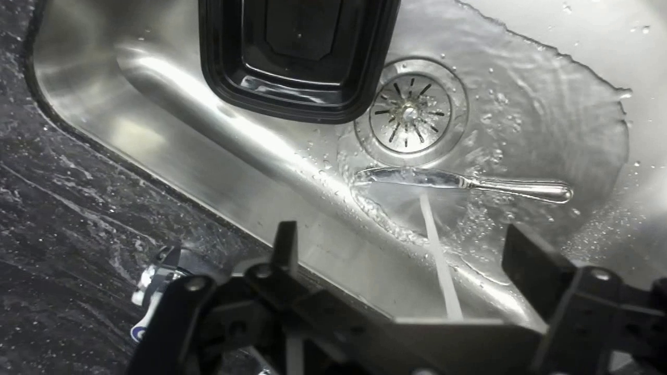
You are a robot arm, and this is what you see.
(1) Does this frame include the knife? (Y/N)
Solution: Y
